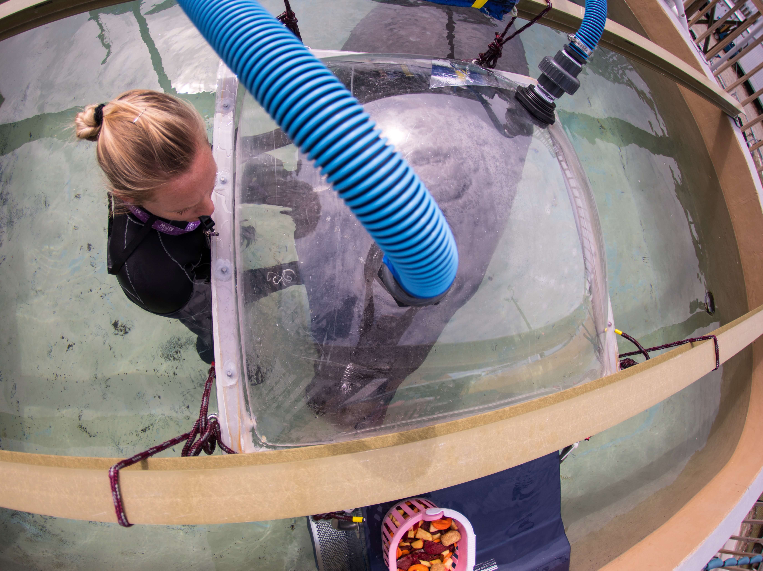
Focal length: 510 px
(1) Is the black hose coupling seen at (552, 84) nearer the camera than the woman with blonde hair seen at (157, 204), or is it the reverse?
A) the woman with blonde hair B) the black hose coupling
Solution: A
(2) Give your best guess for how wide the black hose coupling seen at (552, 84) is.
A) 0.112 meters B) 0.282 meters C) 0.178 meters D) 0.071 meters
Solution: A
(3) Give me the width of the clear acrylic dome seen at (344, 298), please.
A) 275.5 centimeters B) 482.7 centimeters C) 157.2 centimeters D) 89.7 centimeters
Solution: D
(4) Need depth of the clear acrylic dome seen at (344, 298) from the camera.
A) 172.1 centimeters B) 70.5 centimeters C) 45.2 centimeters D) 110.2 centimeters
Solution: D
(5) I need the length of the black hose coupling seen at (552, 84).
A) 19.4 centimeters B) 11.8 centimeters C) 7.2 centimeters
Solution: A
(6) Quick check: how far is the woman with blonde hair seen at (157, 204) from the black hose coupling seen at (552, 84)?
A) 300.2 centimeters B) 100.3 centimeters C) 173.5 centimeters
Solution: B
